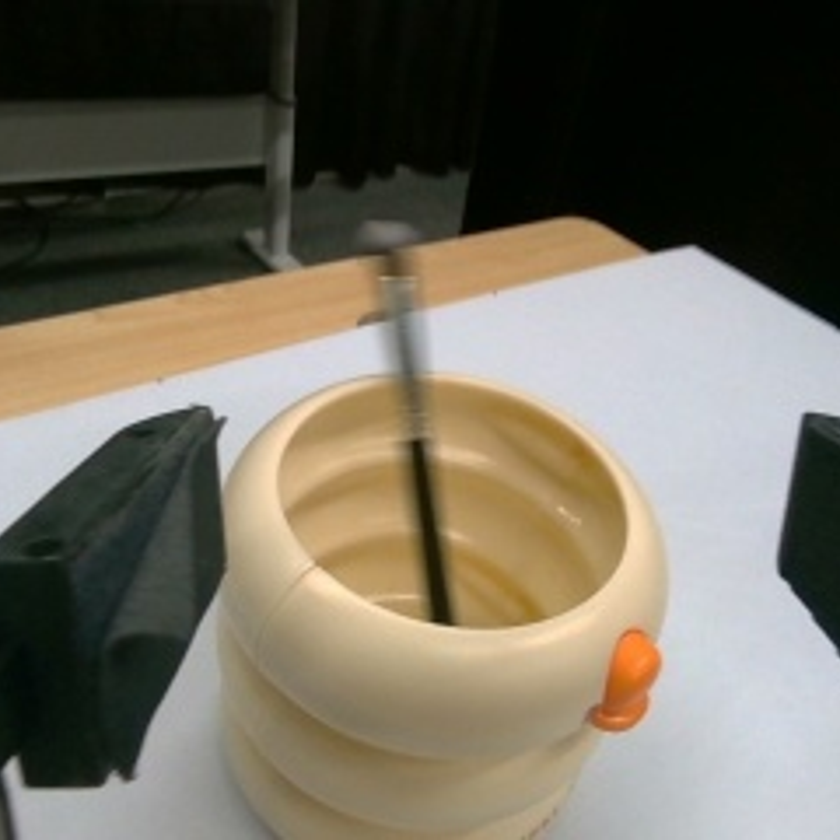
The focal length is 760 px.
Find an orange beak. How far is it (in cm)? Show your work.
Position in the image: (631, 680)
Endpoints: (612, 729), (646, 633)
Apparent size = √((646 - 612)² + (729 - 633)²) = 102 px
Actual size ≈ 2.0 cm
Distance = focal length · actual size / apparent size = 760 · 2.0 / 102 = 14.9 cm
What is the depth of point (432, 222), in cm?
220.5
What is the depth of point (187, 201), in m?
2.044
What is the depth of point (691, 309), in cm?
46.9
